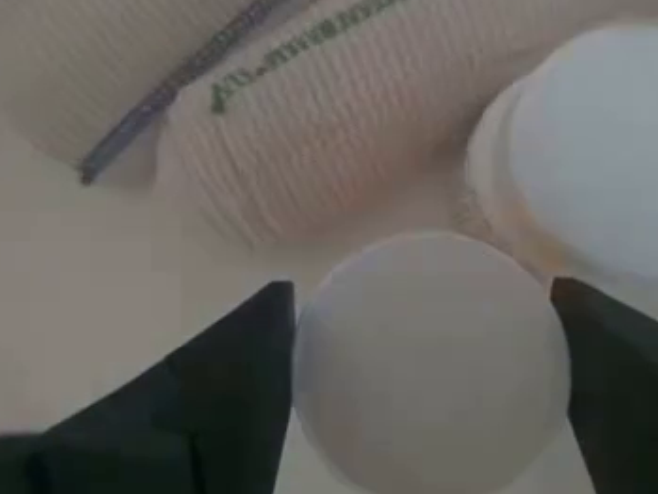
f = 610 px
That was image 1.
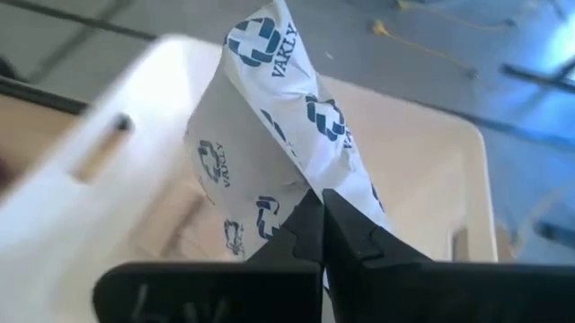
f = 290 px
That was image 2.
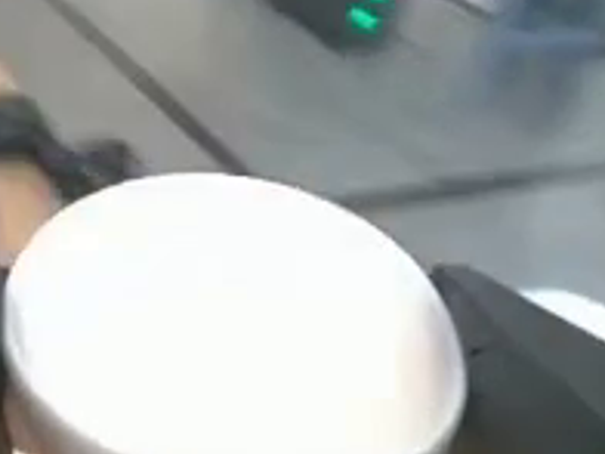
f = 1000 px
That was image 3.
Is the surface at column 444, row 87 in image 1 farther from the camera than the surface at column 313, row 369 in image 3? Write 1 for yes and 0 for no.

1

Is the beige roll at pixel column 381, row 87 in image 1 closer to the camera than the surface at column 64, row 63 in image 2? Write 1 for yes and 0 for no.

1

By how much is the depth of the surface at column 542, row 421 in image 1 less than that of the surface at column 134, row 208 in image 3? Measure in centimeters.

2.2cm

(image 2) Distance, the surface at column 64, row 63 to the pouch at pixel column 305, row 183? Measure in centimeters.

232.1cm

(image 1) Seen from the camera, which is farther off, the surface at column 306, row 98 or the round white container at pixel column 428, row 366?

the surface at column 306, row 98

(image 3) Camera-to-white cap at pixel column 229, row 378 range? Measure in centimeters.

9.5cm

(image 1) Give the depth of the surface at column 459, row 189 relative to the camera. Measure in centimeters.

19.1cm

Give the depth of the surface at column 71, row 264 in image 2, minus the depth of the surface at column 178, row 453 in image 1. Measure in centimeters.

21.5cm

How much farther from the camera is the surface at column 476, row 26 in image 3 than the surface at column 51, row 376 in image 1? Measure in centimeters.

384.4cm

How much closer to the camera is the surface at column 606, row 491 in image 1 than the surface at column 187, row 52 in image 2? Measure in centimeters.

26.1cm

